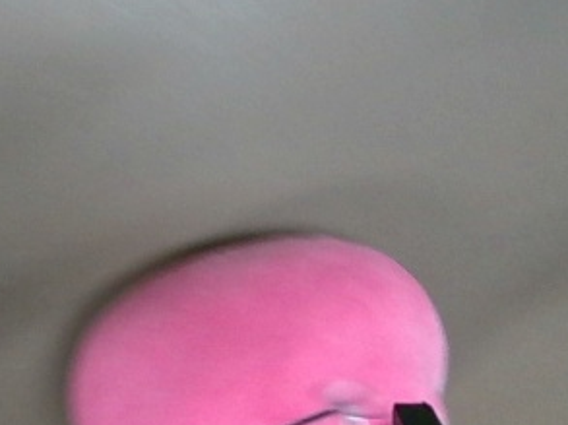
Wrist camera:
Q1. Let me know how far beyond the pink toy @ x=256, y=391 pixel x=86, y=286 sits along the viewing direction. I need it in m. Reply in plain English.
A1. The distance from the camera to pixel x=86, y=286 minus the distance to the pink toy @ x=256, y=391 comes out to 0.106 metres.

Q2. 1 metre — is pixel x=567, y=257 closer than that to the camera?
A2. Yes.

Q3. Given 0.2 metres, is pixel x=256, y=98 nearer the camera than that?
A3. No.

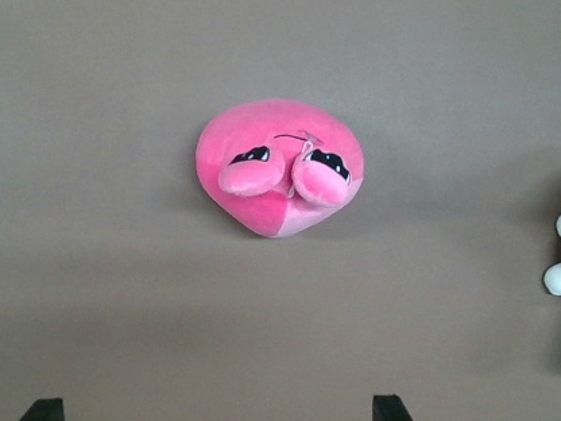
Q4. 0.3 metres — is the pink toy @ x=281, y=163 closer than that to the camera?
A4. No.

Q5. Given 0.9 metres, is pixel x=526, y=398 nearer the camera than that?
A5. Yes.

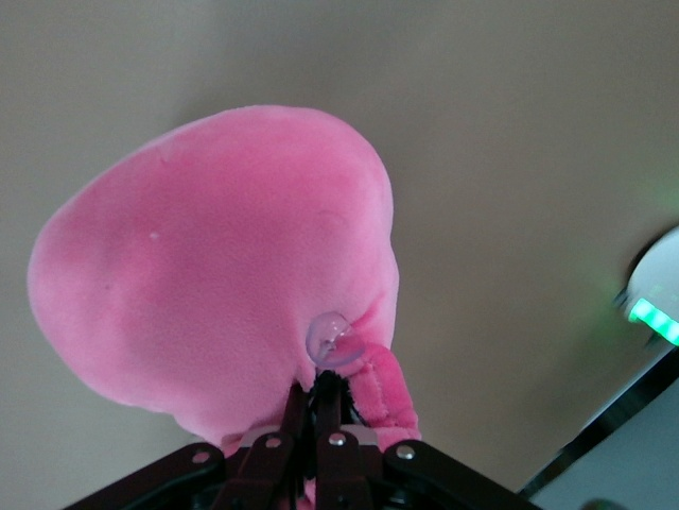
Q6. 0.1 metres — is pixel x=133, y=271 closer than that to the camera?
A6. No.

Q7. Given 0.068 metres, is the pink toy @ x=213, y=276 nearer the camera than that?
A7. No.

